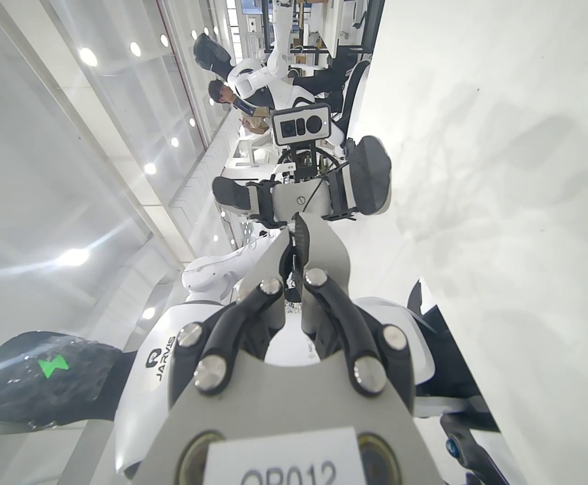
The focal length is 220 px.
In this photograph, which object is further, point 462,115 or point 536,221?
point 462,115

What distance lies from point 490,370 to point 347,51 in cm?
247.5

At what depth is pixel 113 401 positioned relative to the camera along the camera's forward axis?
408mm

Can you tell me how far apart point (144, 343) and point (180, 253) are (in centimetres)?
527.7

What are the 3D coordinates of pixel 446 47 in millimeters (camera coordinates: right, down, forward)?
(169, -206, 233)

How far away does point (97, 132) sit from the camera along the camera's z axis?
3275 mm

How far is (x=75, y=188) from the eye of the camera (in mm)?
3038

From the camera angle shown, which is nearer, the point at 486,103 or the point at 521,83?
the point at 521,83

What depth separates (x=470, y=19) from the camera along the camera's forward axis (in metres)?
0.20

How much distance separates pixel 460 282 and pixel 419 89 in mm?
258

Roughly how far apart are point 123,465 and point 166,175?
17.457ft

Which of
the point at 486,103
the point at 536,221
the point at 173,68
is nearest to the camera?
the point at 536,221

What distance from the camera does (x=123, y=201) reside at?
3.81m

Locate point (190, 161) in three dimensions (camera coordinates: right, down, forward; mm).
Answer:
(-2737, -1787, 5291)

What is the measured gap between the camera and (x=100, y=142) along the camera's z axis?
132.57 inches

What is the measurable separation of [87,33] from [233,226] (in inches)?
179.99

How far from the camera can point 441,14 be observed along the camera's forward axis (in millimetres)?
240

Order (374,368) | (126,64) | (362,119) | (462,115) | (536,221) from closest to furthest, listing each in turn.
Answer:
(374,368) < (536,221) < (462,115) < (362,119) < (126,64)

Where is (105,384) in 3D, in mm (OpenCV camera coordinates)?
(-391, 315, 413)

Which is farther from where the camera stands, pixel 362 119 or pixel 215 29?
pixel 215 29

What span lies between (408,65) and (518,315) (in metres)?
0.34

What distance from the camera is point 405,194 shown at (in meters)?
0.32

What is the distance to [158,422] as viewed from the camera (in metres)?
0.33
